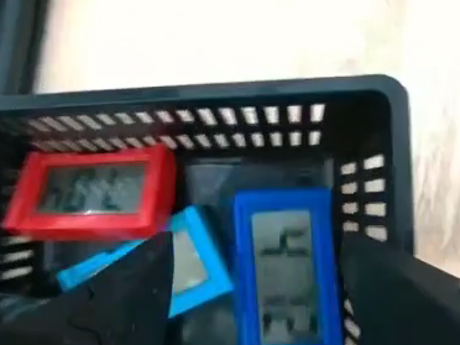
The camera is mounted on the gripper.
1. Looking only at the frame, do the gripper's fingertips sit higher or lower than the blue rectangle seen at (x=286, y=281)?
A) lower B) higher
B
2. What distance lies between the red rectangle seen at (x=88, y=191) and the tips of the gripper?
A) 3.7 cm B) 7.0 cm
B
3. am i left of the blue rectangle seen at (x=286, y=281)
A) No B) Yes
B
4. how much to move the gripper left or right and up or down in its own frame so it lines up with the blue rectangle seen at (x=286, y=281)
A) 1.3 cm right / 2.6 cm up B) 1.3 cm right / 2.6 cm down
B
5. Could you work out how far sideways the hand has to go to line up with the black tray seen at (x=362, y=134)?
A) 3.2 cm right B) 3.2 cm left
A
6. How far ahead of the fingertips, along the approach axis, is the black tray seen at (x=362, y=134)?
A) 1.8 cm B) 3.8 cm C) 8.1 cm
A
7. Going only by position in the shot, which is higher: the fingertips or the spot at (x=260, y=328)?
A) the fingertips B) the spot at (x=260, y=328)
A
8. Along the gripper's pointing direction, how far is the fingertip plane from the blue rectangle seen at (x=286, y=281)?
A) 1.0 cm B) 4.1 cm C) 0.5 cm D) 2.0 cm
D
